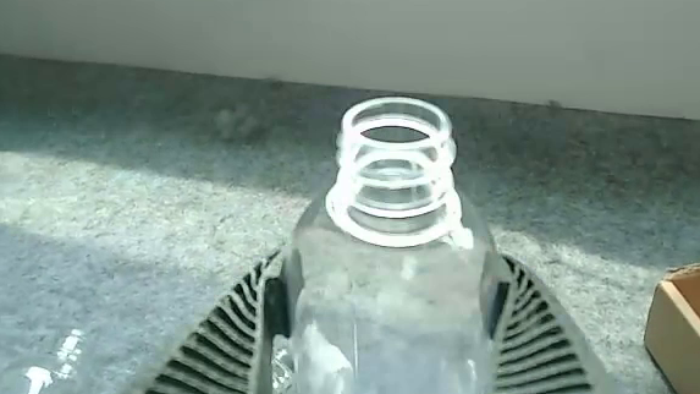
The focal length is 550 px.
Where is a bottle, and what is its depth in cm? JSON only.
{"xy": [392, 277], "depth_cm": 10.0}
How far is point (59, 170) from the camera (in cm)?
40.7
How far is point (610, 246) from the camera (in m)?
0.317
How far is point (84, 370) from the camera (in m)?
0.266
